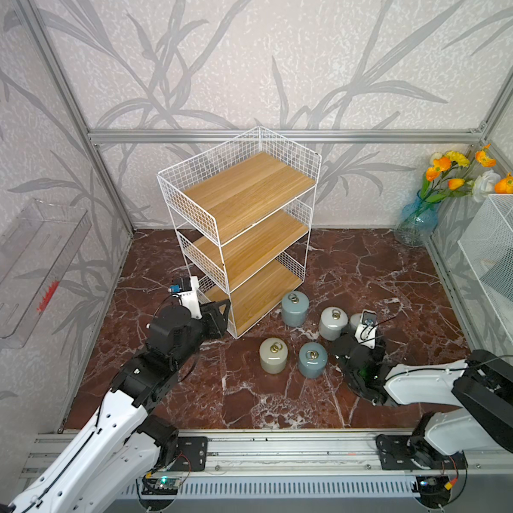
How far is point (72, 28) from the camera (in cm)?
76.4
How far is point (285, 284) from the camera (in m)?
1.06
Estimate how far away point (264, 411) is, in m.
0.82
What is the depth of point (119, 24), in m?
0.76
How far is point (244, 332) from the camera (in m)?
0.95
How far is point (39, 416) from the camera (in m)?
0.79
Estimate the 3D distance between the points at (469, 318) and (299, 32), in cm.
98.9
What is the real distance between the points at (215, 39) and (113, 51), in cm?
26.2
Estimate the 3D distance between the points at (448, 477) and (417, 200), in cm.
78.9
